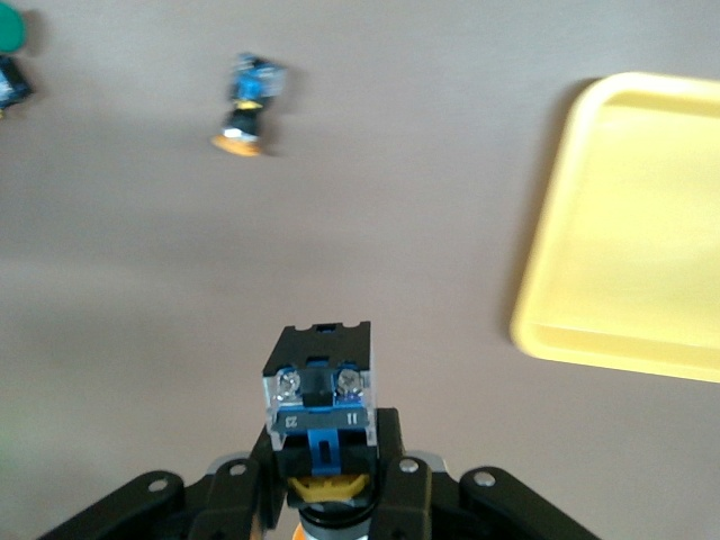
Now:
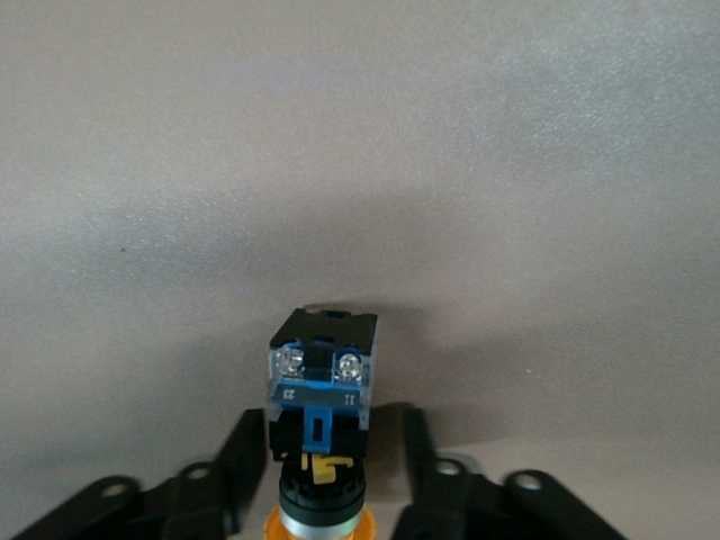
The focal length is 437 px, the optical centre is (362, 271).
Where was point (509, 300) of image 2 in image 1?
[338, 75]
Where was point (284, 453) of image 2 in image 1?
moved
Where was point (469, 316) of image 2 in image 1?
[321, 77]
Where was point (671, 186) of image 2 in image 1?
[405, 48]
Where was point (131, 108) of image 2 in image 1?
out of view
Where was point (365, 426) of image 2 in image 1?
moved
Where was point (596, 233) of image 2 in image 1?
[376, 58]
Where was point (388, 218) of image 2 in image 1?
[301, 24]
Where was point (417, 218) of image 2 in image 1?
[312, 28]
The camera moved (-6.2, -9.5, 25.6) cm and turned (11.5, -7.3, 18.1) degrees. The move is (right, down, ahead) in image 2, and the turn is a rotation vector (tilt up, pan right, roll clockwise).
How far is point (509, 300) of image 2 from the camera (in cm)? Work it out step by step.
Same point in image 1: (338, 75)
Lens distortion: small
Without the rotation = (338, 75) rotated by (-11.5, 7.3, -18.1) degrees = (350, 180)
Shift in x = 350 - 509 = -159 px
Pixels from centre = 350 - 362 = -12 px
Depth = (focal length * move right - pixels from centre * move ahead) / shift = (437 * (-6.2) - (-12) * 25.6) / (-159) = (-2709.4 - (-307.2)) / (-159) = -2402.2 / (-159) = 15.1 cm
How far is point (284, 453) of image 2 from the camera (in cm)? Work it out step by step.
Same point in image 1: it moved, so can't triangulate
Depth ~ 13.0 cm
